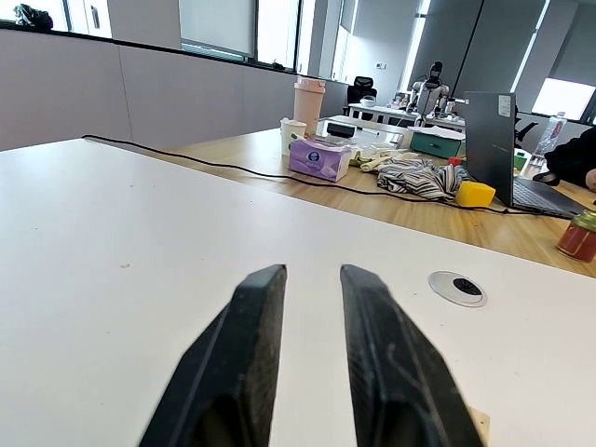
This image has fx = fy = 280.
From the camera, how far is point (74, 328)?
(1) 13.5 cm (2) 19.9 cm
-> 2
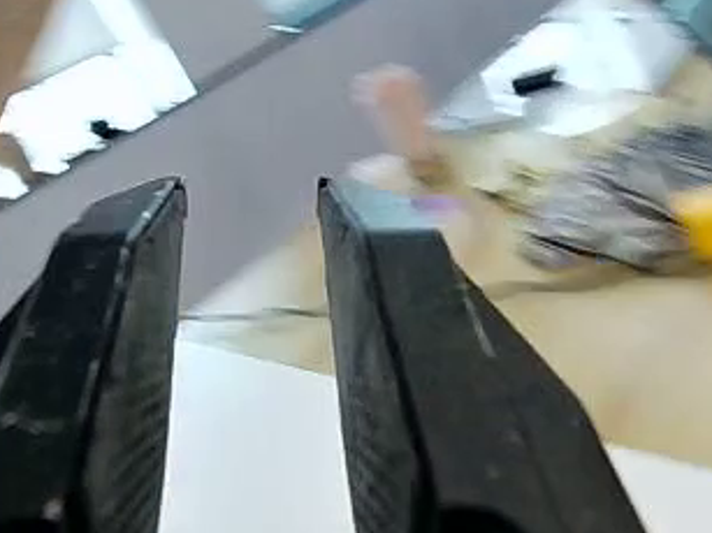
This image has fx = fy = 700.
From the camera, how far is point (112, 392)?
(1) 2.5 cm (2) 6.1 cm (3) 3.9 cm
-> 2
